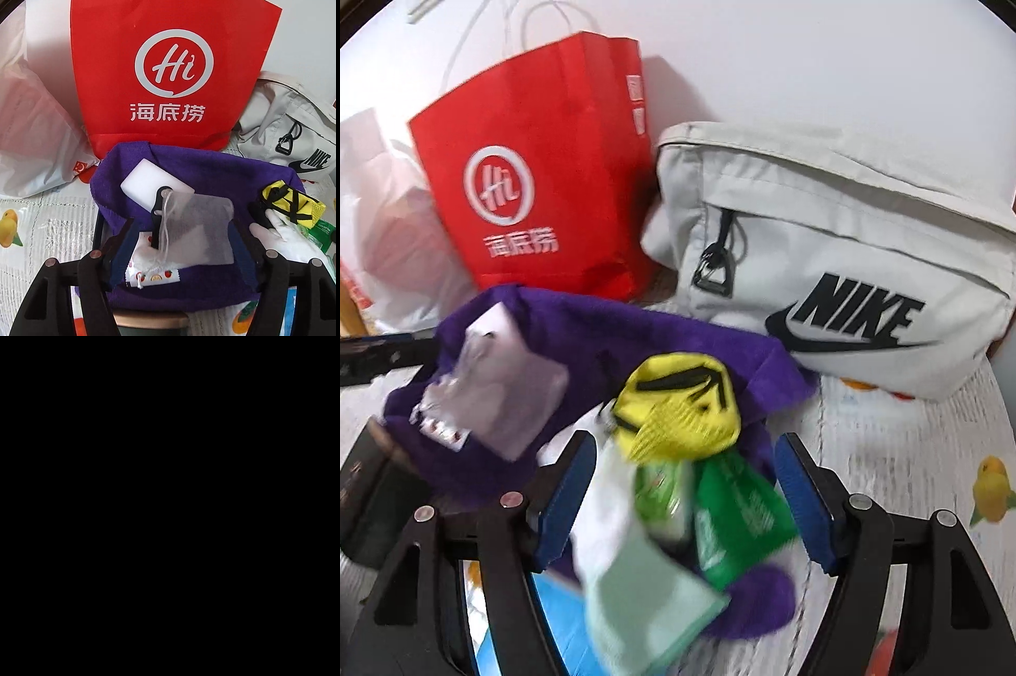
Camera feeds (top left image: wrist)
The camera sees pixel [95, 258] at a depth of 7.0 centimeters.
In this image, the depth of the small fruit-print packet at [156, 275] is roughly 16.1 centimeters.
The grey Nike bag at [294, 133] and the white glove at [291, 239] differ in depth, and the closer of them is the white glove.
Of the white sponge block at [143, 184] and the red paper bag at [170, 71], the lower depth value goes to the red paper bag.
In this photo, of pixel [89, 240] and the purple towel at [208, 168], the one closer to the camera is pixel [89, 240].
